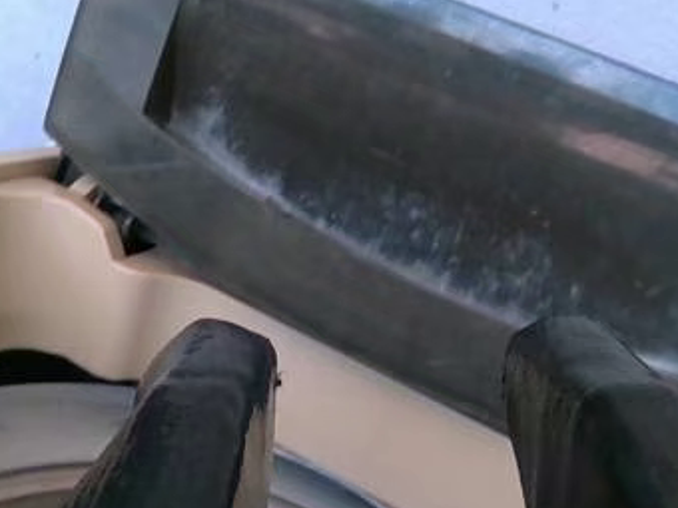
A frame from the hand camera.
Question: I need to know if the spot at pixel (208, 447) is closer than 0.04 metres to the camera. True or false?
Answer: false

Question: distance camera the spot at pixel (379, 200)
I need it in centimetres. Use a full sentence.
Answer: From where the picture was taken, the spot at pixel (379, 200) is about 41.1 centimetres away.

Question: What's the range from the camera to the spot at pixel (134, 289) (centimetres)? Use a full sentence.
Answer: Along the camera's viewing axis, the spot at pixel (134, 289) is 43.6 centimetres out.

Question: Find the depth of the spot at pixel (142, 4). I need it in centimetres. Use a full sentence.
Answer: Relative to the camera, the spot at pixel (142, 4) sits at a depth of 42.4 centimetres.

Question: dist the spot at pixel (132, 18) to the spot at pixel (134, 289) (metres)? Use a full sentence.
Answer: The straight-line distance between the spot at pixel (132, 18) and the spot at pixel (134, 289) is 0.142 metres.

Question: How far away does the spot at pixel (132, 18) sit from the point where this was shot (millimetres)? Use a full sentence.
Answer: The spot at pixel (132, 18) lies at roughly 426 millimetres from the camera.

